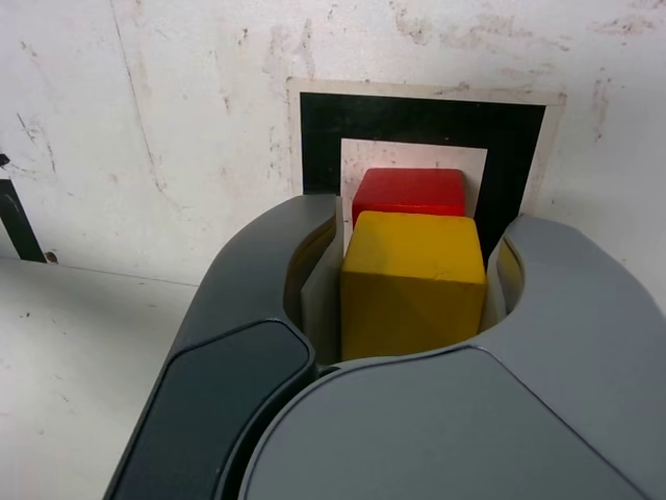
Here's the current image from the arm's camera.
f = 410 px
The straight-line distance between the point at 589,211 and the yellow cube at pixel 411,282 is 107 millimeters.
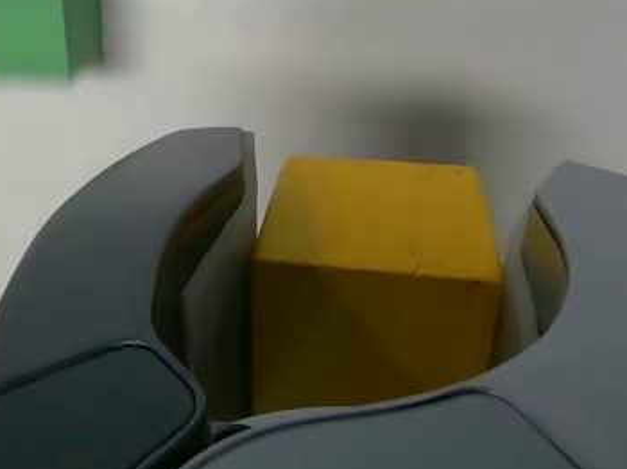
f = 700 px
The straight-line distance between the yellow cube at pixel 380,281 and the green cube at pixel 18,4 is 152 millimeters.
